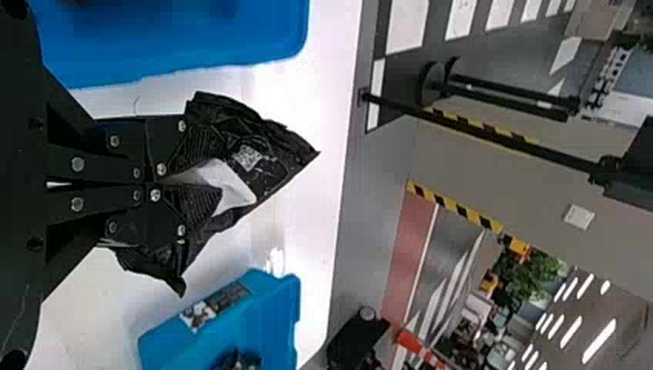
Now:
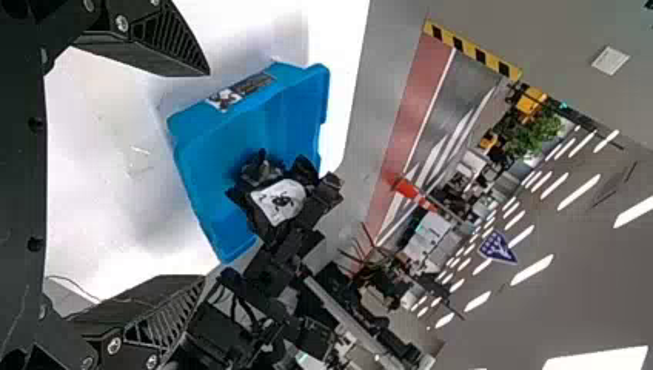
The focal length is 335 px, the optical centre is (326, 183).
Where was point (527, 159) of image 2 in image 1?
[534, 300]
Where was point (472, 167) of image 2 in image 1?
[477, 312]
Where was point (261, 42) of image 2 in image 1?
[238, 255]
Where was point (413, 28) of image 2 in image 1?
[397, 186]
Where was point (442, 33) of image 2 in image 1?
[424, 191]
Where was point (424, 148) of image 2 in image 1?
[423, 295]
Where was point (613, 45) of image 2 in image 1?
[578, 203]
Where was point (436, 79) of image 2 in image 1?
[425, 228]
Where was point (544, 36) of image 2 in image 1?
[515, 194]
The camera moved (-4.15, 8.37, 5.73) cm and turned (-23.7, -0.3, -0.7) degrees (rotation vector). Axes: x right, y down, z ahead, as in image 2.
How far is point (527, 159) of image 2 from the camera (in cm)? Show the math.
Same point in image 1: (534, 300)
Lens distortion: small
With the camera's turn undone = (534, 300) rotated by (23.7, 0.3, 0.7) degrees = (524, 159)
Shift in x = 524 - 527 = -3 px, too small to triangulate
Estimated depth ≈ 922.6 cm
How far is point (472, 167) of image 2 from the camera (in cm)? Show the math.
Same point in image 1: (477, 312)
Lens distortion: small
With the camera's turn undone = (477, 312) rotated by (23.7, 0.3, 0.7) degrees = (468, 169)
Shift in x = 468 - 472 = -4 px, too small to triangulate
Estimated depth ≈ 895.7 cm
